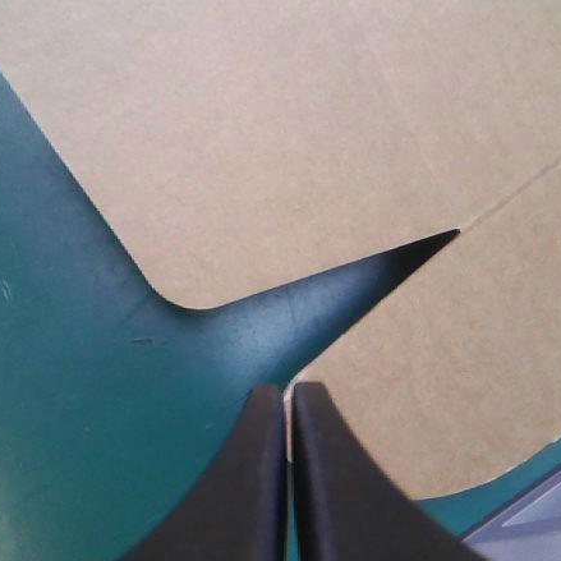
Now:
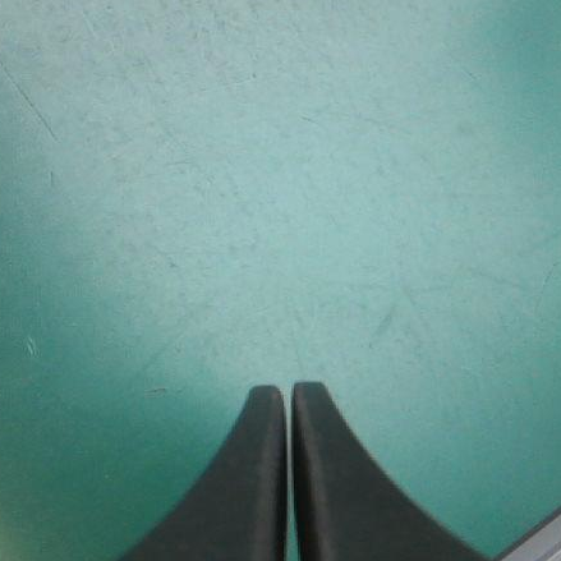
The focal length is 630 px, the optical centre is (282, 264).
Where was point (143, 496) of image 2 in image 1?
[126, 448]
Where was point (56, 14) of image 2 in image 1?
out of view
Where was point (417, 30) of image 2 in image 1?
out of view
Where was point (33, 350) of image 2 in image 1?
[9, 295]
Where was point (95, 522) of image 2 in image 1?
[75, 472]
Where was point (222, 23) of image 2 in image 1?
out of view
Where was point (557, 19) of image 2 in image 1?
out of view
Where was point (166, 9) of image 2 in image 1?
out of view
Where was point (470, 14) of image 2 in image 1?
out of view
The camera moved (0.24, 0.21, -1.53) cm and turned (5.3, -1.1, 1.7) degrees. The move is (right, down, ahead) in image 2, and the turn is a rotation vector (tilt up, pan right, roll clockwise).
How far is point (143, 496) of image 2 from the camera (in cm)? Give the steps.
Match in image 1: (126, 448)
Lens distortion: small
Corrected for the turn = (126, 448) rotated by (-5.3, 1.1, -1.7) degrees = (140, 517)
Shift in y = 517 − 496 = 21 px
Pixels from centre = 517 − 264 = 253 px
Depth = (focal length × move down − pixels from centre × move ahead) / shift = (630 × 0.21 − 253 × (-1.53)) / 21 = (132.3 − (-387.09)) / 21 = 519.39 / 21 = 24.7 cm
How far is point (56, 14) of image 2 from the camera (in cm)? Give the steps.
Match in image 1: out of view, so can't triangulate
Depth by eye ≈ 28.0 cm
